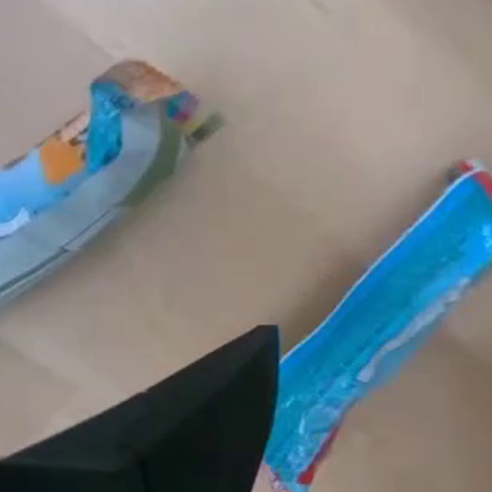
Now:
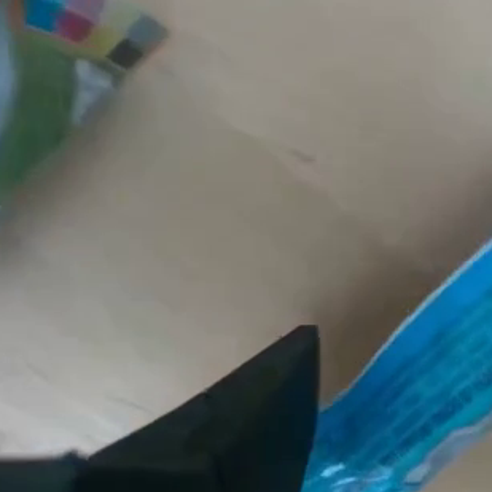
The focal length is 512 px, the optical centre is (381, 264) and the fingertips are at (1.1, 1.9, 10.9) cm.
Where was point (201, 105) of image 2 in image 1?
[239, 163]
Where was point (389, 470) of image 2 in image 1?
[348, 369]
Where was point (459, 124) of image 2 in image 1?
[383, 174]
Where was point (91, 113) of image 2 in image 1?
[181, 162]
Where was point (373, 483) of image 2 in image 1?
[338, 380]
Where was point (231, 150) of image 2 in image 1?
[255, 189]
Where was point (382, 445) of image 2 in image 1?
[344, 352]
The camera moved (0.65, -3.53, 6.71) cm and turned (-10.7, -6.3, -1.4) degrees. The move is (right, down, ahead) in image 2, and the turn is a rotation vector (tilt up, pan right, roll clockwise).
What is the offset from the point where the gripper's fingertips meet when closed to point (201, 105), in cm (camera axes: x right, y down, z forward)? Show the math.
Match in image 1: (239, 163)
Lens distortion: small
Corrected for the turn = (239, 163) rotated by (10.7, 6.3, 1.4) degrees = (296, 59)
Disparity in x = 296 - 201 = 95 px
Pixels from centre = 296 - 381 = -85 px
Depth = (focal length * move right - pixels from centre * move ahead) / disparity = (512 * 0.65 - (-85) * 6.71) / 95 = (332.8 - (-570.35)) / 95 = 903.15 / 95 = 9.5 cm
Right of the camera = (x - centre x) * depth / focal length = (201 - 381) * 9.5 / 512 = -3.3 cm
Down from the camera = (y - centre y) * depth / focal length = (105 - 264) * 9.5 / 512 = -3.0 cm
From the fingertips = (right, down, depth) - fingertips = (-3.3, -3.0, 9.5) - (1.1, 1.9, 10.9) = (-4.4, -4.9, -1.4) cm
Between the fingers? no
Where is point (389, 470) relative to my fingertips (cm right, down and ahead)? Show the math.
Match in image 1: (348, 369)
Lens distortion: small
Corrected for the turn = (348, 369) rotated by (10.7, 6.3, 1.4) degrees = (403, 272)
Disparity in y = 272 - 470 = -198 px
Pixels from centre = 272 - 264 = 8 px
Depth = (focal length * move down - pixels from centre * move ahead) / disparity = (512 * (-3.53) - 8 * 6.71) / (-198) = (-1807.36 - 53.68) / (-198) = -1861.04 / (-198) = 9.4 cm
Right of the camera = (x - centre x) * depth / focal length = (389 - 381) * 9.4 / 512 = 0.1 cm
Down from the camera = (y - centre y) * depth / focal length = (470 - 264) * 9.4 / 512 = 3.8 cm
From the fingertips = (right, down, depth) - fingertips = (0.1, 3.8, 9.4) - (1.1, 1.9, 10.9) = (-1.0, 1.9, -1.5) cm
Between the fingers? maybe
